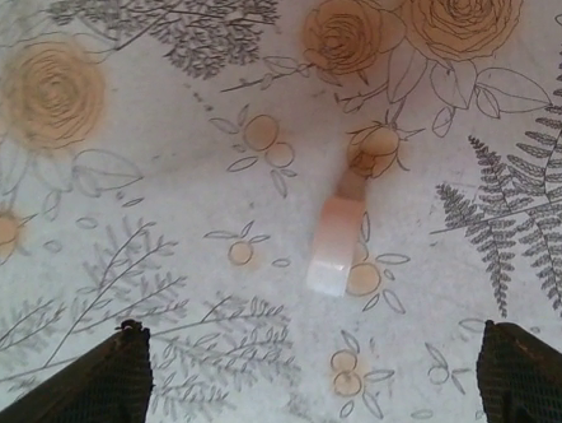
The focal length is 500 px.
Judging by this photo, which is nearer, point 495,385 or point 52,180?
point 495,385

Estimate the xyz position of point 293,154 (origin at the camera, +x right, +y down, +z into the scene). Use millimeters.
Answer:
(4, -19, 169)

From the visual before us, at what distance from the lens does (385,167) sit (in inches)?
6.53

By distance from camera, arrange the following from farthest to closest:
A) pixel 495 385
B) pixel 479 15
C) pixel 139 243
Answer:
pixel 139 243 → pixel 479 15 → pixel 495 385

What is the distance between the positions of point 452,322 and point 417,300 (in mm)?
14

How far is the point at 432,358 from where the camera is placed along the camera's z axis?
169 mm

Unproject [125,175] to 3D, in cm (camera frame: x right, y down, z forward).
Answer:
(-5.5, -1.3, 17.8)

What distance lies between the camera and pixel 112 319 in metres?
0.18

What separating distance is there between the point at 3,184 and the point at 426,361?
0.16m

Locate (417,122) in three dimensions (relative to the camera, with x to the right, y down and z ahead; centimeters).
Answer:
(4.6, -3.0, 16.3)

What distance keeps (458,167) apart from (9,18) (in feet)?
0.55

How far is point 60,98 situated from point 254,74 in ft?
0.23

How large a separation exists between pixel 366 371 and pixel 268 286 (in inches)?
1.76

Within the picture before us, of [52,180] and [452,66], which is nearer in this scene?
[452,66]

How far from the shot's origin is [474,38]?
6.24 inches

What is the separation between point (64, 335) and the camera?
18.5 cm

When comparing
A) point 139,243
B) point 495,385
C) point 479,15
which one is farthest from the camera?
point 139,243

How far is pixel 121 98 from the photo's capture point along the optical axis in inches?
6.91

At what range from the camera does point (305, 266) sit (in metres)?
0.17

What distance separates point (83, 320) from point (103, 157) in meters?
0.06

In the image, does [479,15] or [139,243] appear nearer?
[479,15]

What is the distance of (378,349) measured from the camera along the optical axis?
171mm

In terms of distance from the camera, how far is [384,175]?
6.54 inches
